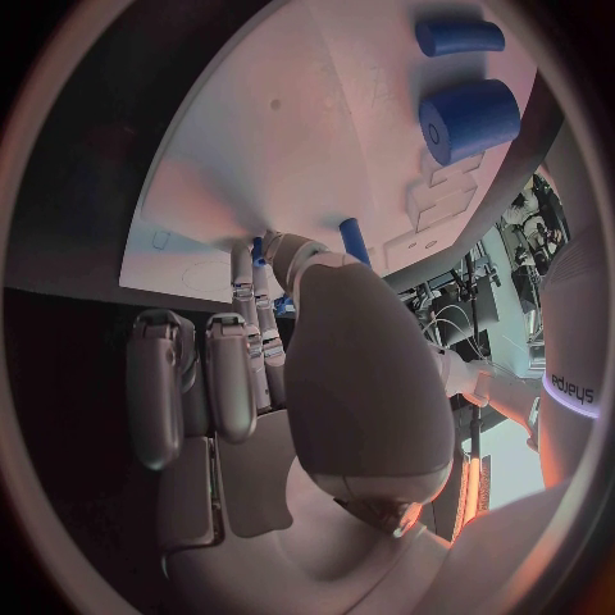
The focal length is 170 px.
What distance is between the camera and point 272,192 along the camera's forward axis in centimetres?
10.1

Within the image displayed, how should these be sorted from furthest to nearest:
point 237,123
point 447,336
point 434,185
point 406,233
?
point 447,336 → point 406,233 → point 434,185 → point 237,123

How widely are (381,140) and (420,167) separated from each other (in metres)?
0.050

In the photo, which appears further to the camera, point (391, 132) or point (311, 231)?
point (311, 231)

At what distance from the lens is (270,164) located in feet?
0.272

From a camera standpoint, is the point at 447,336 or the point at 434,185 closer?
the point at 434,185

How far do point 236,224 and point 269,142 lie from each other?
5.7 centimetres

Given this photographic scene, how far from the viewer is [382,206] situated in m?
0.140

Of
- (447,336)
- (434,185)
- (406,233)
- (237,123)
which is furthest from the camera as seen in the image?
(447,336)

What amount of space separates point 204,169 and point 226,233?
5.1cm

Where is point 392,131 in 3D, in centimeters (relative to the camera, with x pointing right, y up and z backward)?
(5.4, 8.5, -7.5)

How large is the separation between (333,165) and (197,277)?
15.1 centimetres

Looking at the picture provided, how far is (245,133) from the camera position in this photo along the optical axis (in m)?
0.064

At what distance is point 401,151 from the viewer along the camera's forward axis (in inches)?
3.47

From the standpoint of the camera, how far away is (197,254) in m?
0.128

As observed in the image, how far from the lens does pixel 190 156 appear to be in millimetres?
61

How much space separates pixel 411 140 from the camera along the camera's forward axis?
0.080m

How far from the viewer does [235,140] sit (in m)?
0.064

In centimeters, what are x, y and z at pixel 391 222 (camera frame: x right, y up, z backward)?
(9.7, 7.4, -16.6)

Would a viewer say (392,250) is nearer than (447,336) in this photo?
Yes

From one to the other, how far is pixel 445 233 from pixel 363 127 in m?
0.241

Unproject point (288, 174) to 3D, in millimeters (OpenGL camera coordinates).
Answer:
(-8, 64, -92)

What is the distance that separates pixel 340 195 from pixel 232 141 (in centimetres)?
8.1
